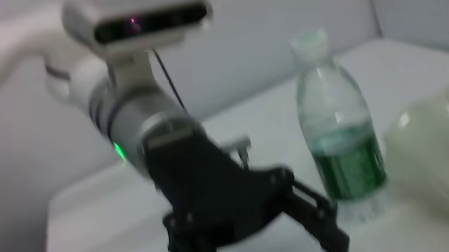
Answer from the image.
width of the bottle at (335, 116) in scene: 5.8 cm
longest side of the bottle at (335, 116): 17.2 cm
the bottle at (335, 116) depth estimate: 43.3 cm
